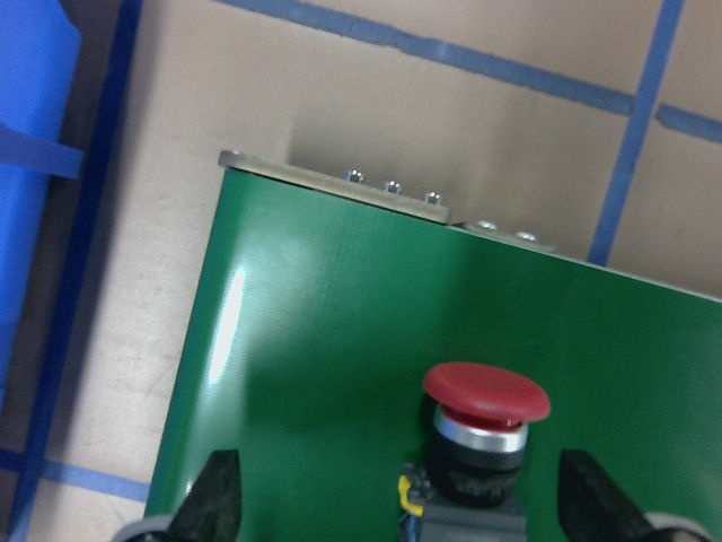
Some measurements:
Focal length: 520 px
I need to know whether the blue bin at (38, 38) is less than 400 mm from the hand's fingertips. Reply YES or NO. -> YES
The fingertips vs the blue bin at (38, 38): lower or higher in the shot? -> lower
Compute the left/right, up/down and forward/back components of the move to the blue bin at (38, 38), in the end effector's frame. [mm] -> 138 to the left, 143 up, 55 forward
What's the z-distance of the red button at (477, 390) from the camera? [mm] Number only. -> 168
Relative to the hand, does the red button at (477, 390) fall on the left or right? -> right
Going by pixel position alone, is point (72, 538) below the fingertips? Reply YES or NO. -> YES
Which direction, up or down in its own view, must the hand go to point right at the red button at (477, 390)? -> up
